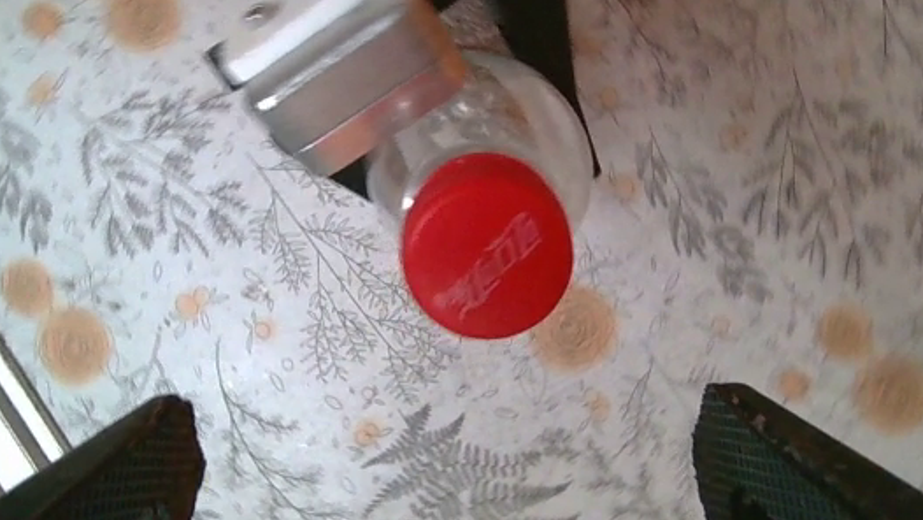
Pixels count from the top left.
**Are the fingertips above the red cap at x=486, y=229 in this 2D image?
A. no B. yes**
A.

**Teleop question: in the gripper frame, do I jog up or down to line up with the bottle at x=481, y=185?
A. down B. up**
B.

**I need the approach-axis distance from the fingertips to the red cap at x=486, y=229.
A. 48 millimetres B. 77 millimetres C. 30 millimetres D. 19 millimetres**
C.

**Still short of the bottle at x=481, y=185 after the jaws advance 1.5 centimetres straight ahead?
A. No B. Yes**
B.

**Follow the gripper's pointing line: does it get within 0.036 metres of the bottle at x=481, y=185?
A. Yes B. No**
A.

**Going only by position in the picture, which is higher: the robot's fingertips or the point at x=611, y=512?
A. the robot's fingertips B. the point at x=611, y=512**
A.

